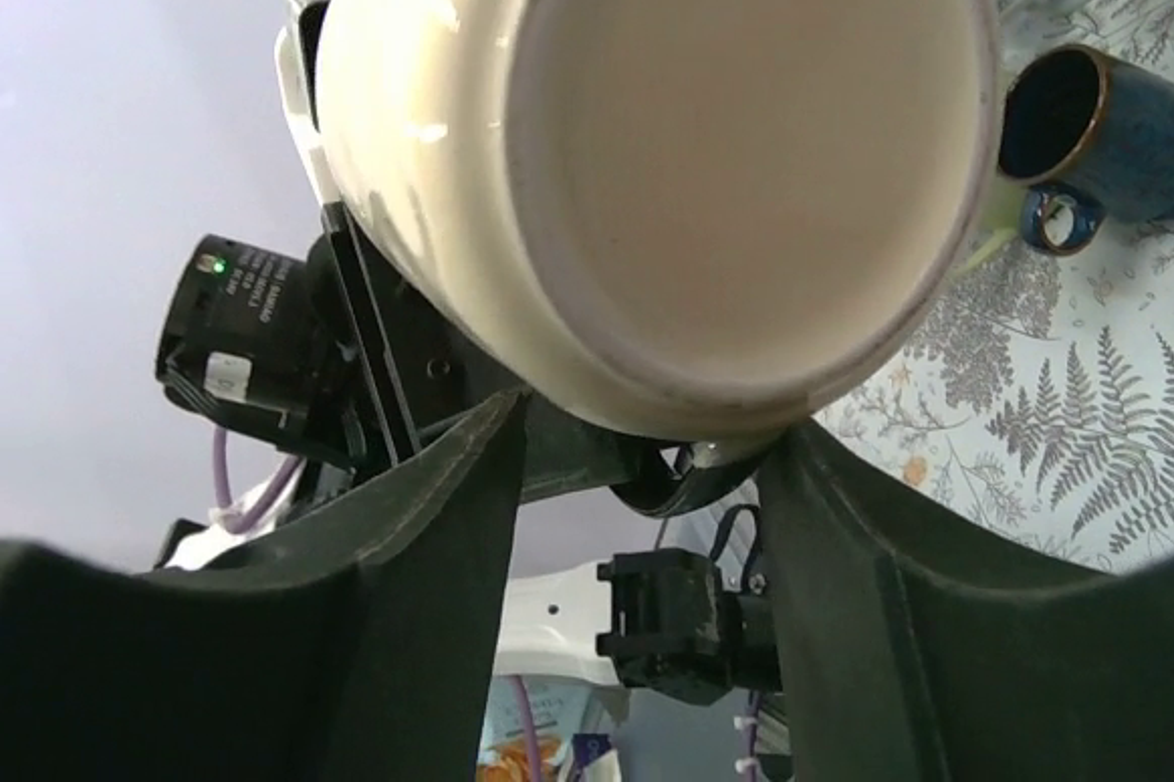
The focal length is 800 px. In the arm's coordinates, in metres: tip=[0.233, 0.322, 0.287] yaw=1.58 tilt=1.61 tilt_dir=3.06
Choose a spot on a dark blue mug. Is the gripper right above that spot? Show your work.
Dark blue mug: at (1108, 138)
Going straight down, the gripper lands: right of the picture
Offset right in the picture ≈ 0.019 m (measured in the arm's xy plane; from this camera angle, the point appears left of the landing spot)
Offset up in the picture ≈ 0.180 m
Picture right, in the arm's axes = (cos(yaw), sin(yaw)) = (cos(1.58), sin(1.58)) = (-0.009, 1.000)
Picture up, in the arm's axes = (-sin(yaw), cos(yaw)) = (-1.000, -0.009)
Move = offset right × picture right + offset up × picture up = 0.019 × (-0.009, 1.000) + 0.180 × (-1.000, -0.009) = (-0.180, 0.017) m
Target = tip + move = (0.233, 0.322) + (-0.180, 0.017) = (0.053, 0.339) m
Length of the move = √((-0.180)² + 0.017²) = 0.181 m
Lined up (within 0.02 m)? 0.181 ≥ 0.02, so no
